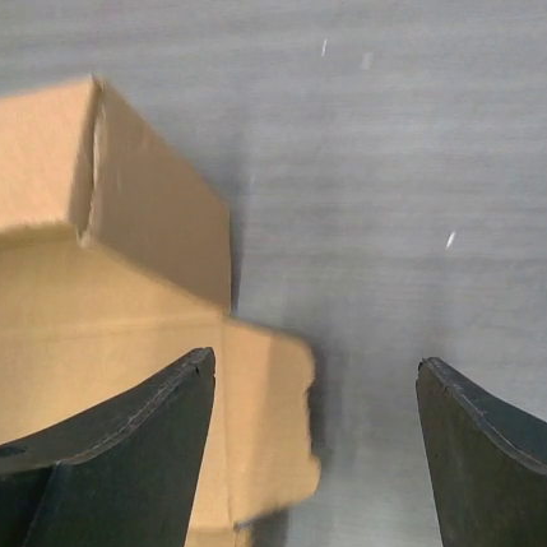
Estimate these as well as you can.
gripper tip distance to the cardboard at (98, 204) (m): 0.08
